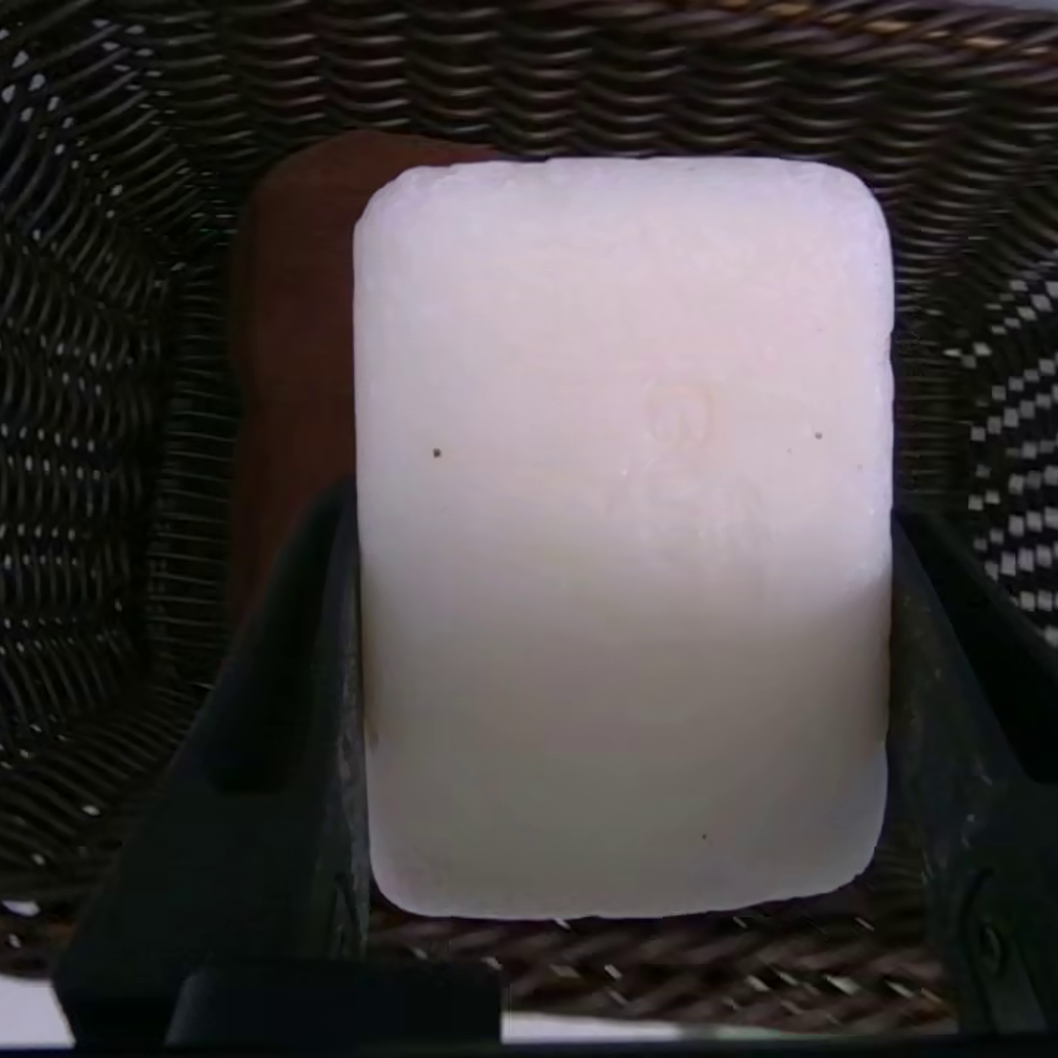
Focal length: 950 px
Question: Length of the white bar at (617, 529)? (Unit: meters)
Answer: 0.088 m.

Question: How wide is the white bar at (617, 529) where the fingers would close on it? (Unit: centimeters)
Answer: 6.2 cm.

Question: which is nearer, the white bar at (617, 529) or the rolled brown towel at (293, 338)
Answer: The white bar.

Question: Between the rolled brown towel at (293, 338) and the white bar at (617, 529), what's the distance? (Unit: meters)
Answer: 0.171 m.

